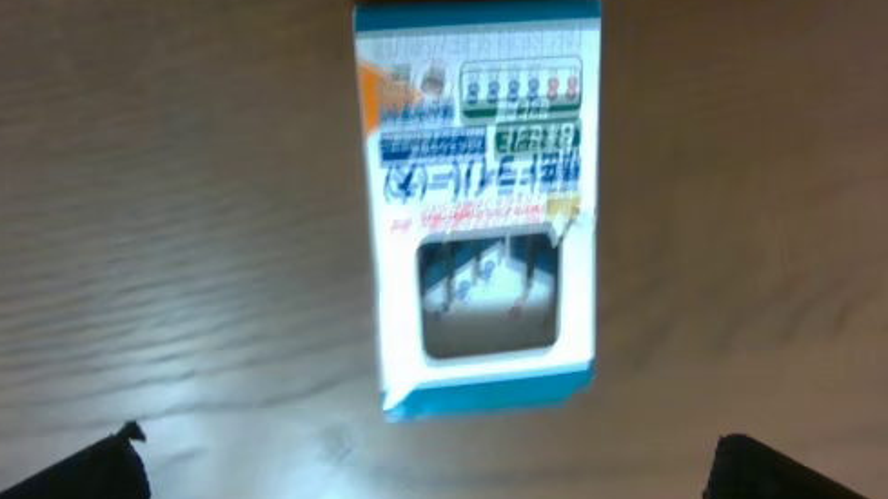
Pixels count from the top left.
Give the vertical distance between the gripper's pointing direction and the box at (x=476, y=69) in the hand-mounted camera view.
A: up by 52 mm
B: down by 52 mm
A
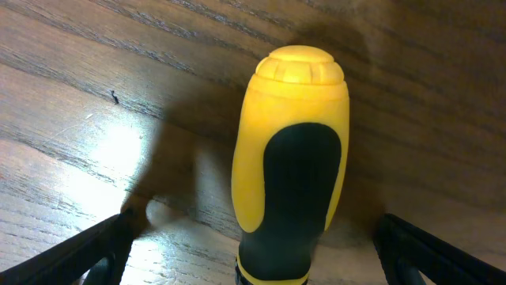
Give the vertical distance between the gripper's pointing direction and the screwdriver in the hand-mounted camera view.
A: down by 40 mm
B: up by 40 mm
B
